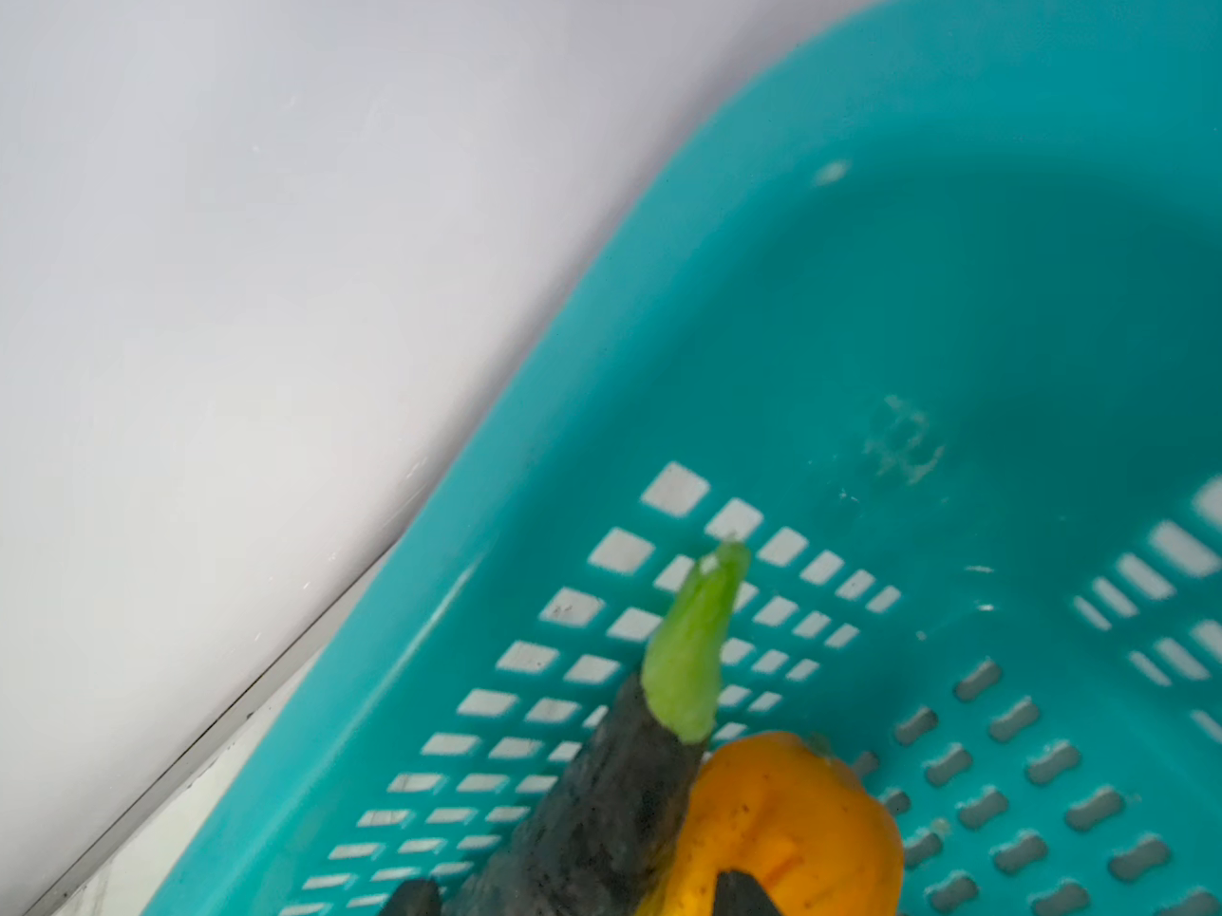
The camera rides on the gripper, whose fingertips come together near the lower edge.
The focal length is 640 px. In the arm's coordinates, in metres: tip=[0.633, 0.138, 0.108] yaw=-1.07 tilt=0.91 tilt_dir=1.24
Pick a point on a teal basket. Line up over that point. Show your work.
Teal basket: pixel (1210, 763)
Where the gripper would land: (687, 850)
Offset right in the picture ≈ 0.076 m
Offset up in the picture ≈ 0.018 m
Picture right, in the arm's axes = (cos(yaw), sin(yaw)) = (cos(-1.07), sin(-1.07)) = (0.480, -0.877)
Picture up, in the arm's axes = (-sin(yaw), cos(yaw)) = (0.877, 0.480)
Move = offset right × picture right + offset up × picture up = 0.076 × (0.480, -0.877) + 0.018 × (0.877, 0.480) = (0.052, -0.058) m
Goal = tip + move = (0.633, 0.138) + (0.052, -0.058) = (0.685, 0.080) m
Length of the move = √(0.052² + (-0.058)²) = 0.078 m
Lined up before the move (within 0.02 m)? 0.078 ≥ 0.02, so no
